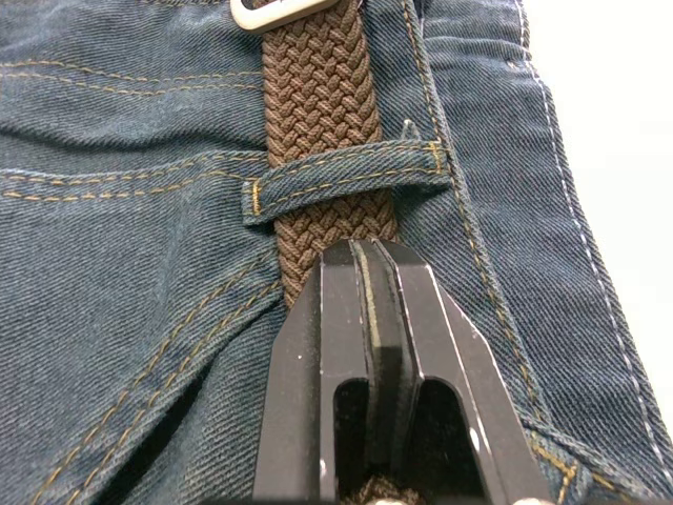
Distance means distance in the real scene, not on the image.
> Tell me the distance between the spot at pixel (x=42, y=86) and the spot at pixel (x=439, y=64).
118 millimetres.
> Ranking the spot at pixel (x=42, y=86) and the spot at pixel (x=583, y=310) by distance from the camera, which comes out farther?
The spot at pixel (x=42, y=86).
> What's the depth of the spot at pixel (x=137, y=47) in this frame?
129 millimetres.
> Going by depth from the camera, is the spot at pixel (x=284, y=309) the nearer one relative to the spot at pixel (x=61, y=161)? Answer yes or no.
Yes.
